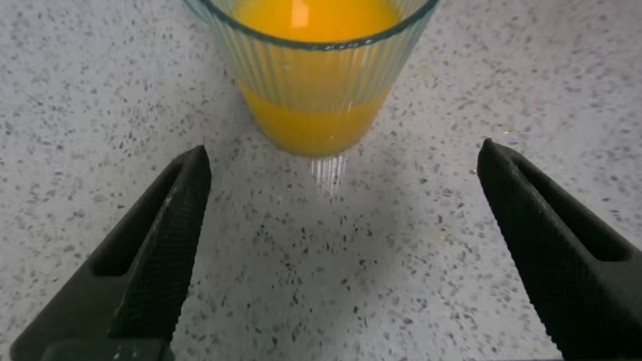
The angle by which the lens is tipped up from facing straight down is 16°.
